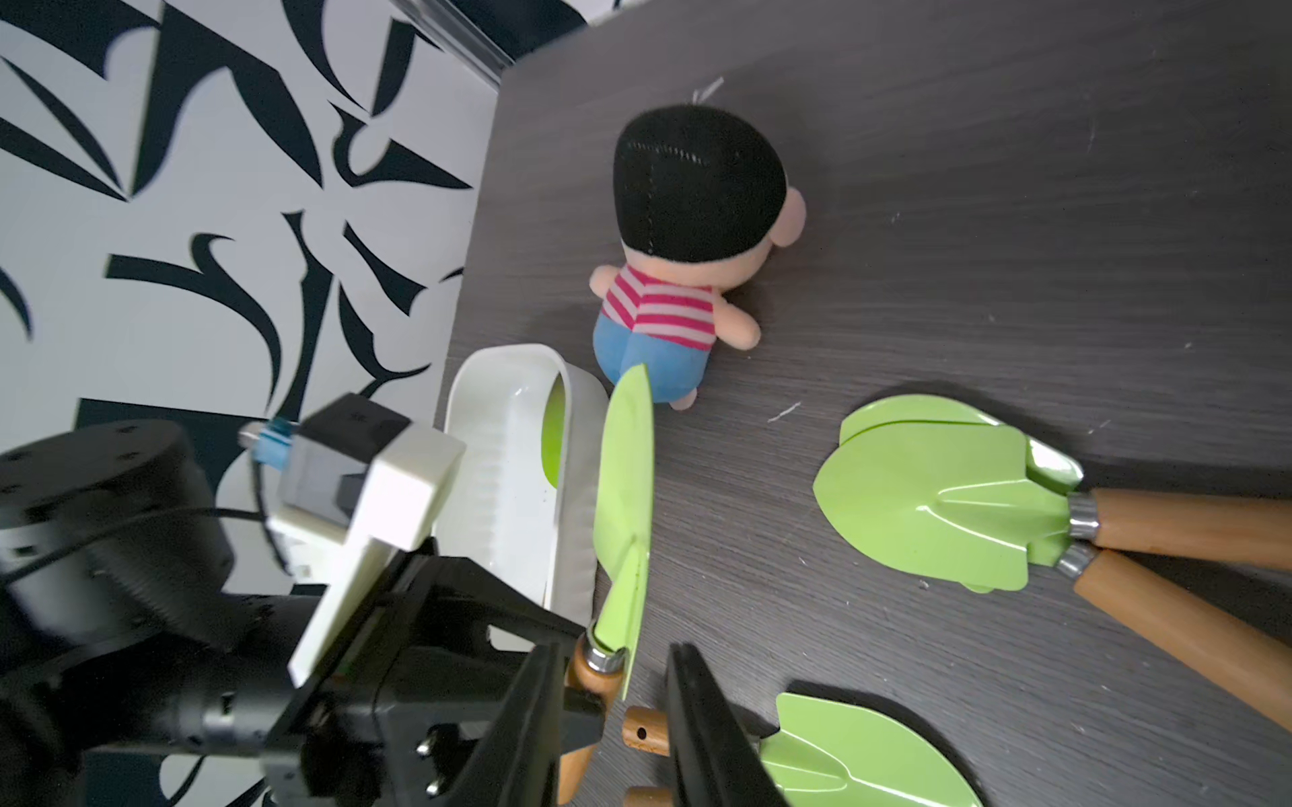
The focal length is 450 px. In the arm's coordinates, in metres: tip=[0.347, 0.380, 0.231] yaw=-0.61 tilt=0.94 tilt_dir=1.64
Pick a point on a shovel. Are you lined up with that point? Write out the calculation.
Shovel: at (953, 497)
Spot straight below the gripper: (875, 574)
Error right in the picture ≈ 0.041 m
Error up in the picture ≈ 0.039 m
Picture right, in the arm's axes = (cos(yaw), sin(yaw)) = (cos(-0.61), sin(-0.61)) = (0.820, -0.573)
Picture up, in the arm's axes = (-sin(yaw), cos(yaw)) = (0.573, 0.820)
Move = error right · picture right + error up · picture up = 0.041 · (0.820, -0.573) + 0.039 · (0.573, 0.820) = (0.056, 0.008) m
New position = tip + move = (0.347, 0.380) + (0.056, 0.008) = (0.403, 0.388) m
Length of the move = √(0.056² + 0.008²) = 0.057 m
Lined up (within 0.02 m)? 0.057 ≥ 0.02, so no
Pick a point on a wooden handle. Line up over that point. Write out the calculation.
Wooden handle: at (1159, 514)
Spot straight below the gripper: (875, 574)
Error right in the picture ≈ 0.107 m
Error up in the picture ≈ 0.032 m
Picture right, in the arm's axes = (cos(yaw), sin(yaw)) = (cos(-0.61), sin(-0.61)) = (0.820, -0.573)
Picture up, in the arm's axes = (-sin(yaw), cos(yaw)) = (0.573, 0.820)
Move = error right · picture right + error up · picture up = 0.107 · (0.820, -0.573) + 0.032 · (0.573, 0.820) = (0.106, -0.035) m
New position = tip + move = (0.347, 0.380) + (0.106, -0.035) = (0.453, 0.345) m
Length of the move = √(0.106² + (-0.035)²) = 0.112 m
Lined up before moving (within 0.02 m)? 0.112 ≥ 0.02, so no
